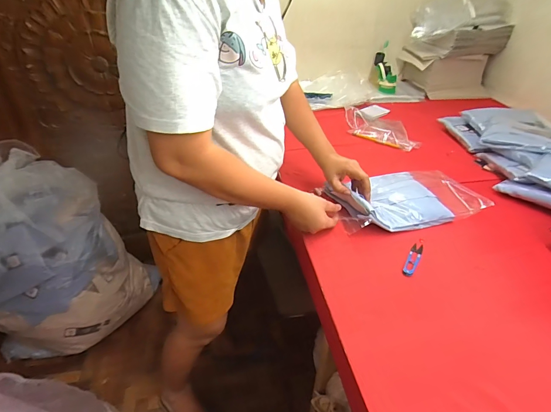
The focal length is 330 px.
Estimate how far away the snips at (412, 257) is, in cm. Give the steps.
Opposite edges: (420, 242), (405, 276)
Actual span ≈ 7.6 cm
Apparent span = sqrt((420 - 405)^2 + (276 - 242)^2) = 37 px
Depth = focal length * actual span / apparent span = 330 * 7.6 / 37 = 67.8 cm
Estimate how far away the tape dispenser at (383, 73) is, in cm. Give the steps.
Opposite edges: (382, 51), (388, 94)
Actual span ≈ 19.3 cm
Apparent span = sqrt((388 - 382)^2 + (94 - 51)^2) = 43 px
Depth = focal length * actual span / apparent span = 330 * 19.3 / 43 = 148.1 cm
